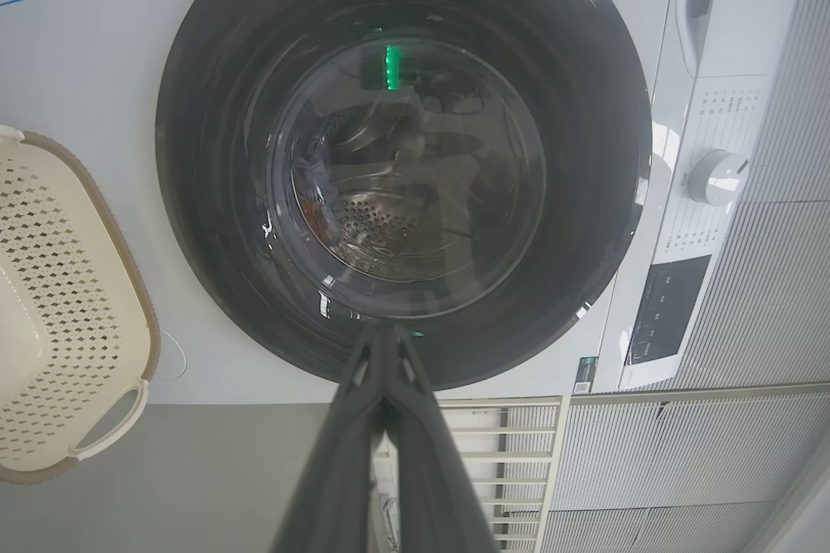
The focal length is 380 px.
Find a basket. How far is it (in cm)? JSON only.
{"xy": [30, 327], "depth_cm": 41.6}
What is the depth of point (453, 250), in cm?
42.8
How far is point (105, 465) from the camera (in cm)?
49.9
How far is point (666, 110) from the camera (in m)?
0.333
